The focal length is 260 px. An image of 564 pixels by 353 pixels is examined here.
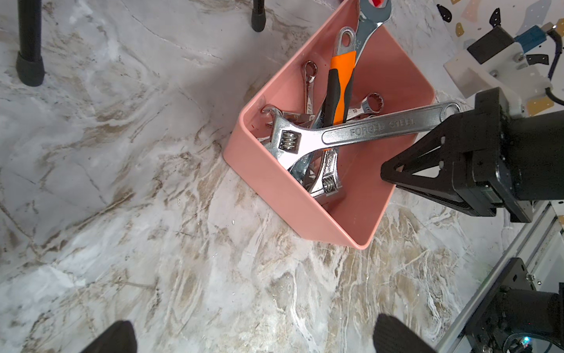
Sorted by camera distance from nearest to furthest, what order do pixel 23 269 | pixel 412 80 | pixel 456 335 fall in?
1. pixel 23 269
2. pixel 412 80
3. pixel 456 335

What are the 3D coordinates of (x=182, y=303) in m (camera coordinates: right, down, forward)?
(-0.090, 0.107, 0.228)

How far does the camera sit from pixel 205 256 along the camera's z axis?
0.807 feet

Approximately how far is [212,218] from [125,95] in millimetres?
139

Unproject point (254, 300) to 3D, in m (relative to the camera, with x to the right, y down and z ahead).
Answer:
(-0.029, 0.117, 0.261)

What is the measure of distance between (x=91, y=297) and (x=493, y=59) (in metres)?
0.376

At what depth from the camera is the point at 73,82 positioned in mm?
221

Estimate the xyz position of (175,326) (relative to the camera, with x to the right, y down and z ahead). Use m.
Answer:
(-0.094, 0.124, 0.221)

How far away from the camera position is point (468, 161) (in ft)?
0.682

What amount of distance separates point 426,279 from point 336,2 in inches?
16.05

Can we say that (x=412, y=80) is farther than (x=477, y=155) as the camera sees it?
Yes

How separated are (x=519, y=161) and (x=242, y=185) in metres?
0.222

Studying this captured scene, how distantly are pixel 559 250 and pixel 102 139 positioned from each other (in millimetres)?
830

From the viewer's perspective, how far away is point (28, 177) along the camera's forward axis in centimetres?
19.1

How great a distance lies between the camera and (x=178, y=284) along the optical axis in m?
0.229

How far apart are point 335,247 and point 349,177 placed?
82 millimetres

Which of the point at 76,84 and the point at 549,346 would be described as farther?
the point at 549,346

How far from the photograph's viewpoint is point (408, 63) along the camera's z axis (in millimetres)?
333

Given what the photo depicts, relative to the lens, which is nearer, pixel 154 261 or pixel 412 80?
pixel 154 261

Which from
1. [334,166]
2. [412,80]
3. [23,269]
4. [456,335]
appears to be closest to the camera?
[23,269]

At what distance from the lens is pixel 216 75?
0.965ft

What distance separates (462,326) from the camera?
40.5 centimetres

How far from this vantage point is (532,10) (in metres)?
0.532
